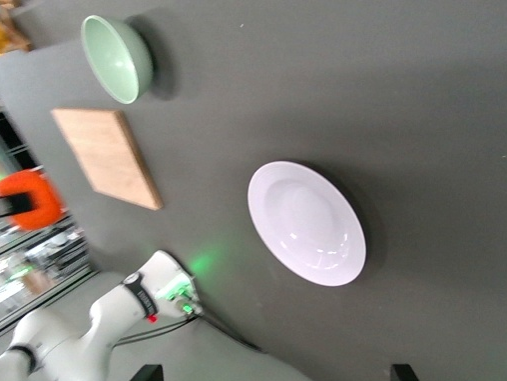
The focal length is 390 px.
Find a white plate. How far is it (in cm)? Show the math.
Pixel: (306, 224)
Edge pixels: (255, 172), (357, 274)
Size in pixels = √((357 − 255)² + (274 − 172)²) = 144 px
Real size ≈ 21.2 cm
Distance from the camera = focal length × real size ÷ size in pixels = 390 × 21.2 ÷ 144 = 57.4 cm
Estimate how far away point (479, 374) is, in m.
0.565
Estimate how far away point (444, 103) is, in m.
0.385
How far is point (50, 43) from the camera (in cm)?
81.4
